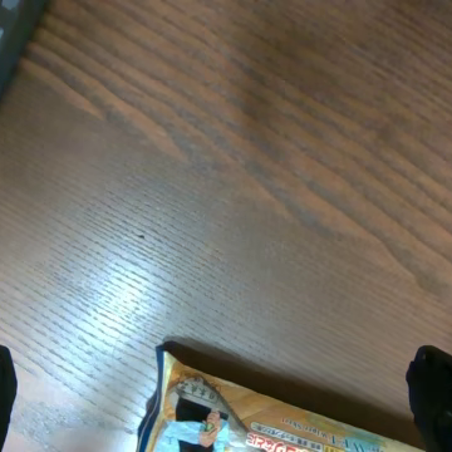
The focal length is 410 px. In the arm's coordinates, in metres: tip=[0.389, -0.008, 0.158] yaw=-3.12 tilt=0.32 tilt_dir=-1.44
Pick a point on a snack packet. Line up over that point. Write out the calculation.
Snack packet: pixel (209, 414)
Going straight down, the gripper lands at: (215, 244)
Gap right in the image ≈ -0.003 m
Gap up in the image ≈ -0.098 m
Image right, in the arm's axes = (cos(yaw), sin(yaw)) = (cos(-3.12), sin(-3.12)) = (-1.000, -0.022)
Image up, in the arm's axes = (-sin(yaw), cos(yaw)) = (0.022, -1.000)
Move = gap right × image right + gap up × image up = -0.003 × (-1.000, -0.022) + (-0.098) × (0.022, -1.000) = (0.001, 0.098) m
Goal = tip + move = (0.389, -0.008) + (0.001, 0.098) = (0.390, 0.090) m
Distance to move = √(0.001² + 0.098²) = 0.098 m
Lined up before moving (within 0.02 m)? 0.098 ≥ 0.02, so no
